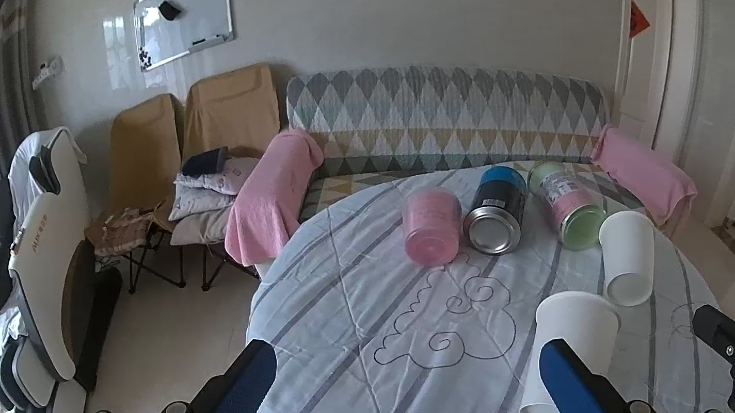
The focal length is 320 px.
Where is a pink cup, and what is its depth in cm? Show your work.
Location: (431, 212)
Edge pixels: (432, 187), (432, 266)
Size in pixels = 266 − 187 = 79 px
True size ≈ 8.4 cm
Distance from the camera = focal length × true size / size in pixels = 320 × 8.4 / 79 = 34.0 cm
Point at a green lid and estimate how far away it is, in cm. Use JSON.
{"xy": [580, 228], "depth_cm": 32.5}
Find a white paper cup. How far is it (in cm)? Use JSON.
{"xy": [626, 233], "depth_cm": 27.3}
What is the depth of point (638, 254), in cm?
25.4
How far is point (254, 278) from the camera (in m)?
1.341
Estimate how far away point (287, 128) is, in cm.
122.9
